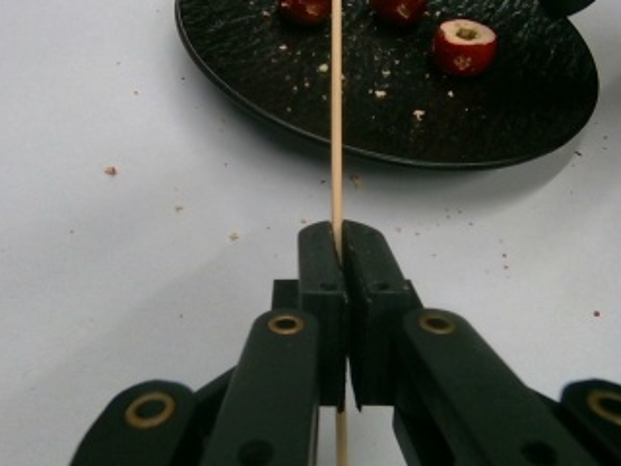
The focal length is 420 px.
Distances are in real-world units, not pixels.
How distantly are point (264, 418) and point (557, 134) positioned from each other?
178 millimetres

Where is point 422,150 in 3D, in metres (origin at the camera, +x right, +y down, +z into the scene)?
(0.042, -0.031, 0.163)

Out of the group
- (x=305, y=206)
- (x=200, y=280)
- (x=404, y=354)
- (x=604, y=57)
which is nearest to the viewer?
(x=404, y=354)

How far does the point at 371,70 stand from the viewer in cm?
20.6

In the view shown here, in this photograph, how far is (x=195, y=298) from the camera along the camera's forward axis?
137 mm

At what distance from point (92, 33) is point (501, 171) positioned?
0.210 metres

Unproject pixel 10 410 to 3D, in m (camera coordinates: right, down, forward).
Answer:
(-0.082, 0.049, 0.111)

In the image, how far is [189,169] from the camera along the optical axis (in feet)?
0.546

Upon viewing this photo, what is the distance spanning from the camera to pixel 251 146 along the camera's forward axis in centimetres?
17.9

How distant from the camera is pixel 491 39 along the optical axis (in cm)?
20.1

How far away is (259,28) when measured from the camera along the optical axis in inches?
8.16

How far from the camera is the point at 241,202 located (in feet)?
0.529

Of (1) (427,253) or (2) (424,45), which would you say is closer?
(1) (427,253)

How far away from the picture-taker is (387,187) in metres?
0.177

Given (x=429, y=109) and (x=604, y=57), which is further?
(x=604, y=57)

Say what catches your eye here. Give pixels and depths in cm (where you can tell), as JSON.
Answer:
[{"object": "stick", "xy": [334, 146]}, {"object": "plate", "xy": [270, 66], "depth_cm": 18.9}]

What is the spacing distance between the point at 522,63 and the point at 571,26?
0.039m

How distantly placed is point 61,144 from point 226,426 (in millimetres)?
158
